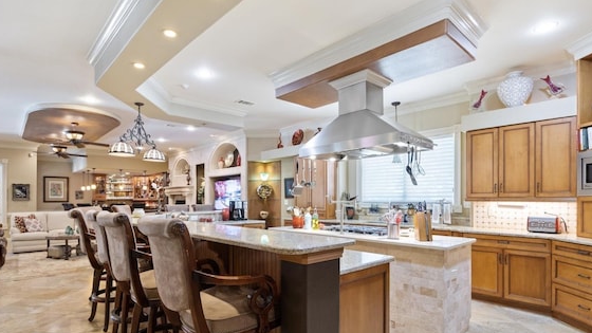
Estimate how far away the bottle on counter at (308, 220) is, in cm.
442.6
